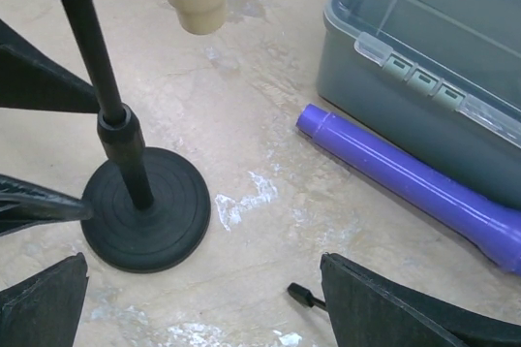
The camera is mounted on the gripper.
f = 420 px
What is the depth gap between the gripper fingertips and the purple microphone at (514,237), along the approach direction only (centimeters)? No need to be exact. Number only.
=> 11
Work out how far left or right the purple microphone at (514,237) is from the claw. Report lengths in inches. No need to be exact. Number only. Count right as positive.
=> +9
